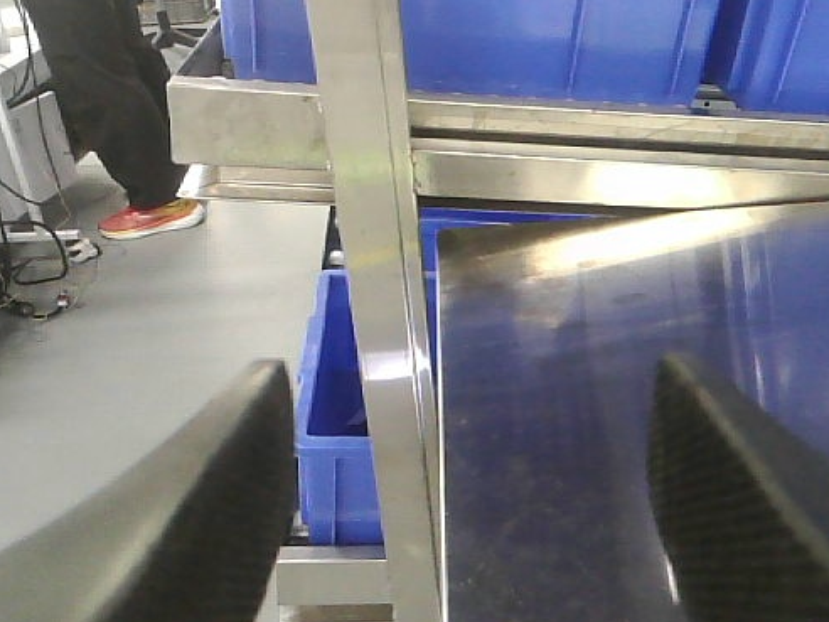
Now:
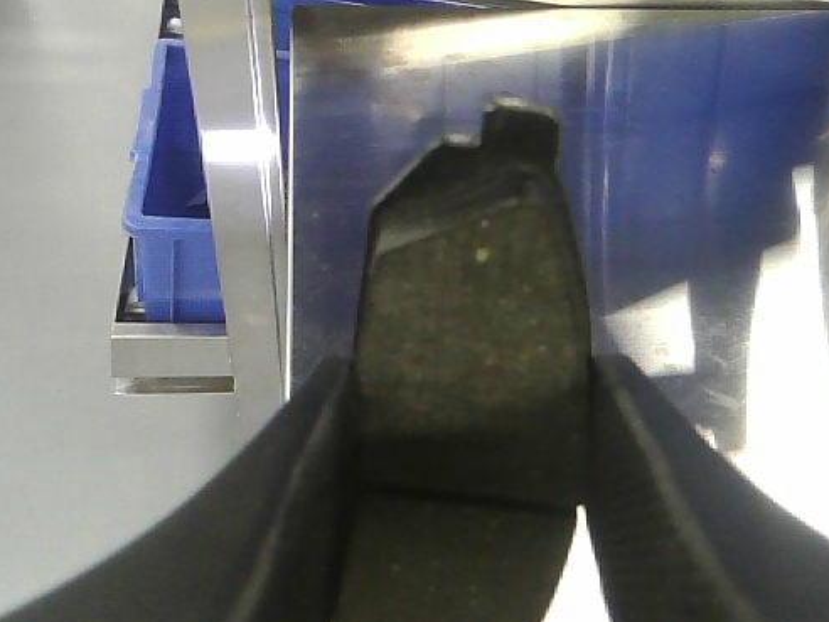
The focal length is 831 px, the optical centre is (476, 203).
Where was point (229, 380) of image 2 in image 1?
[389, 608]
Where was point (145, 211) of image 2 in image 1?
[310, 431]
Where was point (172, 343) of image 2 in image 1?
[334, 567]
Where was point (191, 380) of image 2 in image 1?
[352, 608]
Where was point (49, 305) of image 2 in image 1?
hidden
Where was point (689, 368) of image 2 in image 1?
out of view
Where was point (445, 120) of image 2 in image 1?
[584, 324]
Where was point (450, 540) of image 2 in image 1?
out of view
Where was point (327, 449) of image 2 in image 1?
on the gripper
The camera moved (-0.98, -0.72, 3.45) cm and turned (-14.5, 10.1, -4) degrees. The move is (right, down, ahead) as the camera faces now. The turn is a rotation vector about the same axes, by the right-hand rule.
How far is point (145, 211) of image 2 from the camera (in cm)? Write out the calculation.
In image 1: (310, 431)
Lens distortion: small
Without the rotation = (310, 431) rotated by (14.5, -10.1, 4) degrees = (150, 204)
Shift in y = 204 - 211 = -7 px, too small to triangulate
Depth by eye ≈ 86.9 cm
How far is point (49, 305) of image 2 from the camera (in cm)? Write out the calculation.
In image 1: hidden, so can't triangulate
Depth by eye ≈ 132.2 cm
